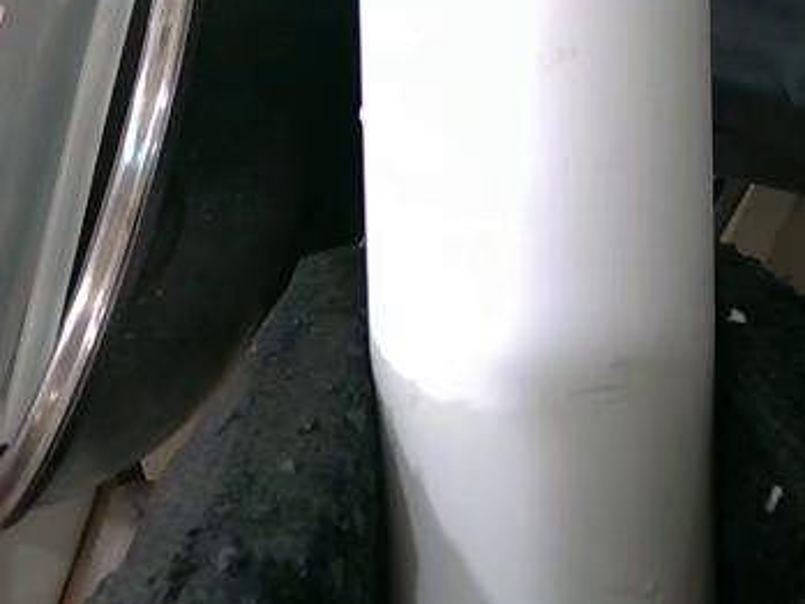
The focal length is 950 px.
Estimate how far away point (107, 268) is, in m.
0.314
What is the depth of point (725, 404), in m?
0.070
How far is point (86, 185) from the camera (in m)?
0.390
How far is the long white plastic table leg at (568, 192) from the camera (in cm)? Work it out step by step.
Real size ≈ 2.6 cm
Edges: (367, 197), (708, 189)
Apparent size = √((708 - 367)² + (197 - 189)²) = 341 px
Distance = focal length × real size / apparent size = 950 × 2.6 / 341 = 7.2 cm
